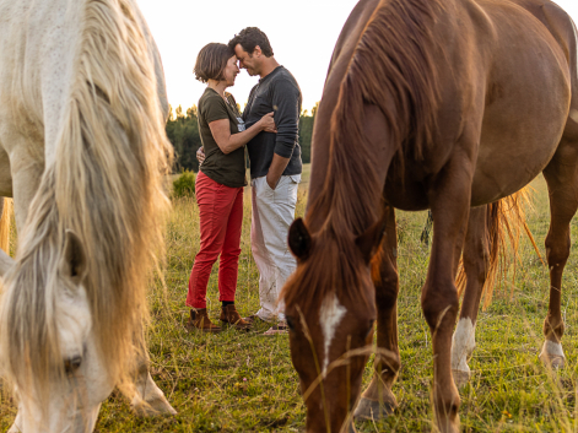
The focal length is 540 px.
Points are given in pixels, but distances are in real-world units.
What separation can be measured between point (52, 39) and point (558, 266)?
3.65 meters

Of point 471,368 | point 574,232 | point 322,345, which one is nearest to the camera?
point 322,345

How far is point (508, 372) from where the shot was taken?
3.36 meters

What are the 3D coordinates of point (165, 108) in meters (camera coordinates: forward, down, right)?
(3.09, -0.62, -0.71)

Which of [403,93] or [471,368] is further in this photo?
[471,368]

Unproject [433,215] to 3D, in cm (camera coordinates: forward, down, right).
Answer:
(249, 0, 67)

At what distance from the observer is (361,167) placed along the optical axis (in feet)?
6.52

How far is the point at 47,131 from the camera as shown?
222 centimetres

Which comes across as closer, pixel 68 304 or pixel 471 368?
pixel 68 304

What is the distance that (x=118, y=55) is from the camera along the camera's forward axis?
2.26m

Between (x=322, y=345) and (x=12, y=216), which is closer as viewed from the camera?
(x=322, y=345)

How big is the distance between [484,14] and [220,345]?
2.95 meters

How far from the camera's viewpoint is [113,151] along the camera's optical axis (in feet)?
6.84

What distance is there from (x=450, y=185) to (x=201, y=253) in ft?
9.56

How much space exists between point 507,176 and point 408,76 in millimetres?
1299

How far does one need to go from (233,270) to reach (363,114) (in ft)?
10.5

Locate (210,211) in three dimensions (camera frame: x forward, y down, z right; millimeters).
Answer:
(4896, -42, -719)

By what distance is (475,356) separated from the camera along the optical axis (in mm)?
3706

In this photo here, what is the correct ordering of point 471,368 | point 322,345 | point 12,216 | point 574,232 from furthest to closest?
point 574,232
point 12,216
point 471,368
point 322,345

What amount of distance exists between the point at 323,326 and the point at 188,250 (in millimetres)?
6245

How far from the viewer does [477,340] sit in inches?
162

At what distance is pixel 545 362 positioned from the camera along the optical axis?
9.97ft

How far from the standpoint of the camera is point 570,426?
2.21 m
